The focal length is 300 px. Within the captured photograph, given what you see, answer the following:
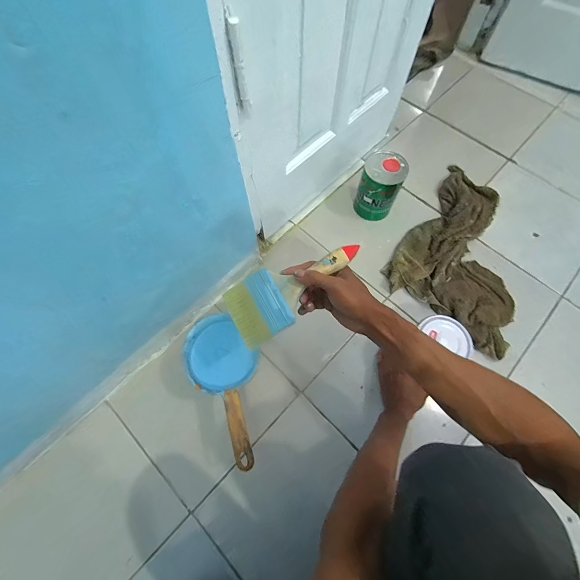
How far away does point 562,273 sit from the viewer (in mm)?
776

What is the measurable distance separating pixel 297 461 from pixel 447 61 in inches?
53.04

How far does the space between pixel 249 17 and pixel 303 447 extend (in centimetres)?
69.9

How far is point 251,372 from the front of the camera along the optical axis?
534 mm

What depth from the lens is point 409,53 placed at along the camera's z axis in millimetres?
668

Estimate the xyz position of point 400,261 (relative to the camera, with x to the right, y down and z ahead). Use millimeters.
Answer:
(264, -69, 708)

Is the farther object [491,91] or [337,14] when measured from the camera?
[491,91]

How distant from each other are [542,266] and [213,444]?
938mm

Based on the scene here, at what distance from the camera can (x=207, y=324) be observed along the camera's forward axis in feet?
1.87

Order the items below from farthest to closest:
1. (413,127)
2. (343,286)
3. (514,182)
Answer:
(413,127) → (514,182) → (343,286)

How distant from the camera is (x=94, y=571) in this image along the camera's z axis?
0.54 meters

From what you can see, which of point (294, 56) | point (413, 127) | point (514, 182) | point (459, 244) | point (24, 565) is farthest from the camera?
point (413, 127)

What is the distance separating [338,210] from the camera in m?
0.86

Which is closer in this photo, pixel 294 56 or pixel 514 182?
pixel 294 56

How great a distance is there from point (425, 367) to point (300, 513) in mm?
404

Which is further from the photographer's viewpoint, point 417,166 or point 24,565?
point 417,166

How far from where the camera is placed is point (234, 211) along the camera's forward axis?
539mm

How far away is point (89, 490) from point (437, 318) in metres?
0.76

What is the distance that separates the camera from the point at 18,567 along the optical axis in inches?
19.54

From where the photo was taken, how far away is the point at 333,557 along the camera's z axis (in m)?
0.32

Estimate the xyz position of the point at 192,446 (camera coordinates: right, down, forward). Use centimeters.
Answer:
(-19.5, 31.3, 59.2)

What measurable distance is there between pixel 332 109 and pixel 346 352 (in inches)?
20.04

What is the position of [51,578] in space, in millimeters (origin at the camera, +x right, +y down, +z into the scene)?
(-408, 495, 507)
